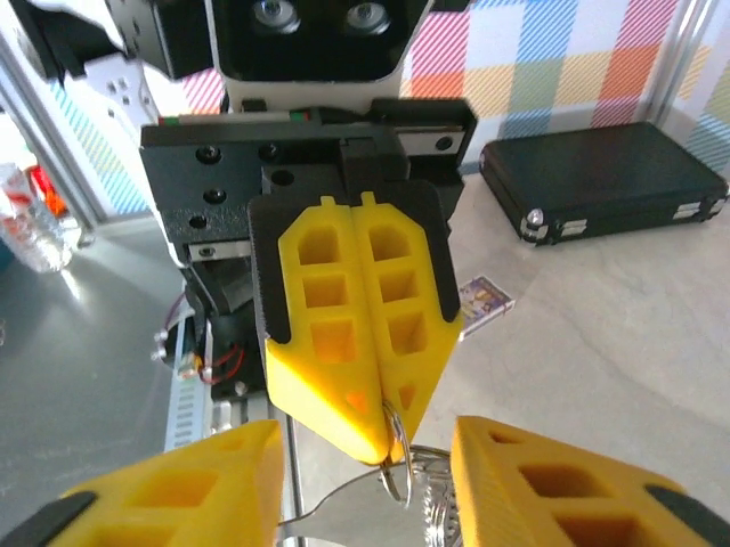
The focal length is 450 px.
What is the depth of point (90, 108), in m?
0.402
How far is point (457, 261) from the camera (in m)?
0.638
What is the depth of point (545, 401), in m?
0.479
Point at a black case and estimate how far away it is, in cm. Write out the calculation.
Location: (576, 185)
Endpoints: (496, 195), (710, 168)
Span in pixels = √((710 - 496)² + (195 - 168)²) = 216 px
True span ≈ 30.3 cm
Depth = focal length × true span / span in pixels = 450 × 30.3 / 216 = 63.1 cm
